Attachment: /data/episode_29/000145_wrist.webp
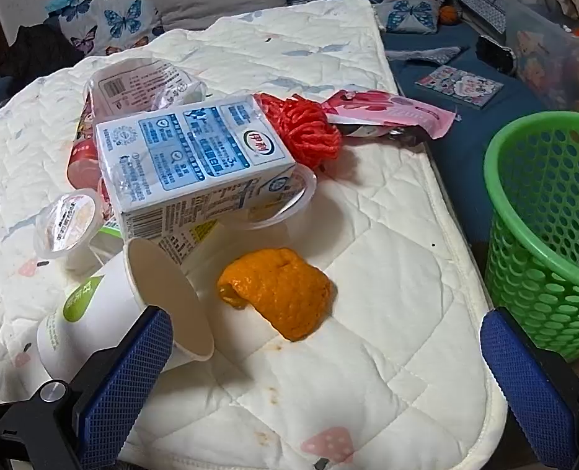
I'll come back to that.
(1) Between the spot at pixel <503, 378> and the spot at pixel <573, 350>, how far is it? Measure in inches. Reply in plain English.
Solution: It's about 14.4 inches.
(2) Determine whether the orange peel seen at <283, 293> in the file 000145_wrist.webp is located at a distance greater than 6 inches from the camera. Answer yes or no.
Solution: Yes
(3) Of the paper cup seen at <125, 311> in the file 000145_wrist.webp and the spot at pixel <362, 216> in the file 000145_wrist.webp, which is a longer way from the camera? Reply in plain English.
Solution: The spot at pixel <362, 216> in the file 000145_wrist.webp is the farther one.
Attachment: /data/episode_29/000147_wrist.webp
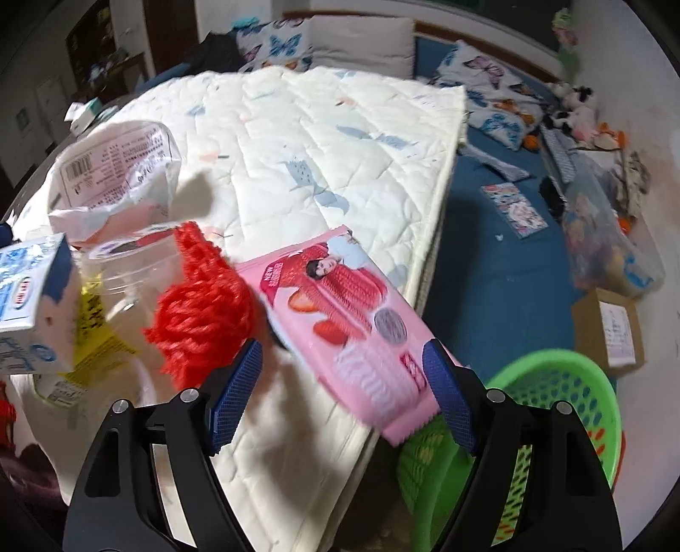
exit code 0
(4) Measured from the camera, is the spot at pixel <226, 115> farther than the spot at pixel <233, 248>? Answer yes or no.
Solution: Yes
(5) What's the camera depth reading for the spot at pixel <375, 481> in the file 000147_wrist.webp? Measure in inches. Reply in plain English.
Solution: The depth is 12.1 inches.
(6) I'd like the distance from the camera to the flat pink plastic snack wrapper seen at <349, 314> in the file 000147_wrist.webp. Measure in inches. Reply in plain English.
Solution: 5.0 inches, roughly.
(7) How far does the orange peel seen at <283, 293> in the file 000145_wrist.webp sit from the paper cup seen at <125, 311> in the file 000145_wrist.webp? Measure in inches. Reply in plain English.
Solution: It's about 3.3 inches.
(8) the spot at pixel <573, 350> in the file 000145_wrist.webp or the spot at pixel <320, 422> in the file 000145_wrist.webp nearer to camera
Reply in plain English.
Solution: The spot at pixel <320, 422> in the file 000145_wrist.webp, by the look of it.
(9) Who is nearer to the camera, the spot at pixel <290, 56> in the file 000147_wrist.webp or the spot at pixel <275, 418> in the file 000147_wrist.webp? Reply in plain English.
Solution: The spot at pixel <275, 418> in the file 000147_wrist.webp is closer.
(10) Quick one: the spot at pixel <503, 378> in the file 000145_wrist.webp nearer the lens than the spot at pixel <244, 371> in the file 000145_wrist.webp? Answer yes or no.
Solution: Yes
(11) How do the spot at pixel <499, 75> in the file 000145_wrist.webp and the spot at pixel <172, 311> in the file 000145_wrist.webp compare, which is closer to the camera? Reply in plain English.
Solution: The spot at pixel <172, 311> in the file 000145_wrist.webp is closer to the camera.
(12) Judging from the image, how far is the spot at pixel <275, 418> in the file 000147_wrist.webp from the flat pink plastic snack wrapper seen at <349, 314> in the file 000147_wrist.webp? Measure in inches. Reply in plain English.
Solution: Looks like 2.8 inches.
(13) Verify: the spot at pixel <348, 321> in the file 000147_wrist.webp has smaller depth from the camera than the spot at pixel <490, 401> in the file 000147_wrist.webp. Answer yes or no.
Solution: No
